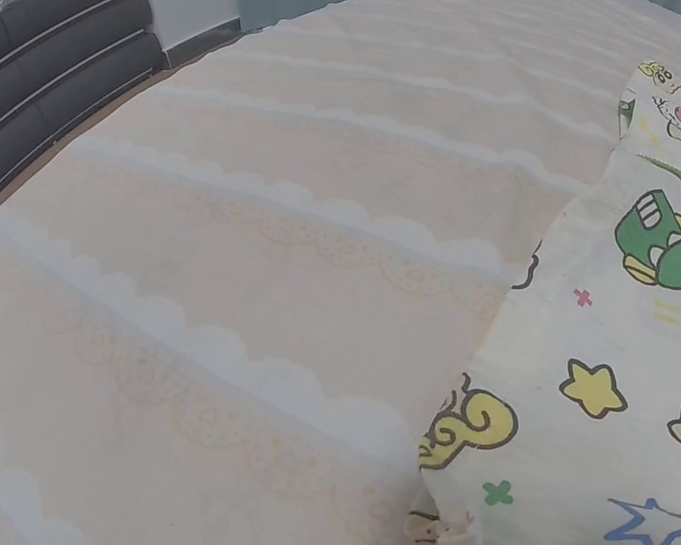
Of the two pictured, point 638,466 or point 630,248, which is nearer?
point 638,466

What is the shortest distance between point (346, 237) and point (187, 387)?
0.263ft

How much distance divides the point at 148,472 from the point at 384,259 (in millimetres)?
106

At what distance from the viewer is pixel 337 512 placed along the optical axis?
8.8cm

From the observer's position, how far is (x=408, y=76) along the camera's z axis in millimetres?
276

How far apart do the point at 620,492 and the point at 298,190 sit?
173 millimetres

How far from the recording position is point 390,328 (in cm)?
12.5

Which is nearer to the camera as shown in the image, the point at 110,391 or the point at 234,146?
the point at 110,391

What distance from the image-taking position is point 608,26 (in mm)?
437

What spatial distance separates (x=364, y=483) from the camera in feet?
0.301

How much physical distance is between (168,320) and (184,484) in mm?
61

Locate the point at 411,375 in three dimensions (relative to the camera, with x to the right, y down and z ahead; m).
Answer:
(0.021, 0.031, 0.112)

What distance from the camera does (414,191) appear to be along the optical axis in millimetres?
176

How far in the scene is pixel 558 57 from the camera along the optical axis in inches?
12.16

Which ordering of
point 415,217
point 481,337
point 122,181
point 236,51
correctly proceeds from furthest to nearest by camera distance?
point 236,51 → point 122,181 → point 415,217 → point 481,337

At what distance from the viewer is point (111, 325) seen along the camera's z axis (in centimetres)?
14.4

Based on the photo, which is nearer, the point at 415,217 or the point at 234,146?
the point at 415,217

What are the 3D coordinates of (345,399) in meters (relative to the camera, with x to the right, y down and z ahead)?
(0.000, 0.036, 0.110)

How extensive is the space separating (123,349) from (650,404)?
177mm

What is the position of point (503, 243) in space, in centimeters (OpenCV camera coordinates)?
(6.4, -1.3, 14.7)

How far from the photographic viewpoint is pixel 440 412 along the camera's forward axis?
0.100m

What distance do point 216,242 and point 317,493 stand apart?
11.2cm

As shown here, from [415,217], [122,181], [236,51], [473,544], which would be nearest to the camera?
[473,544]
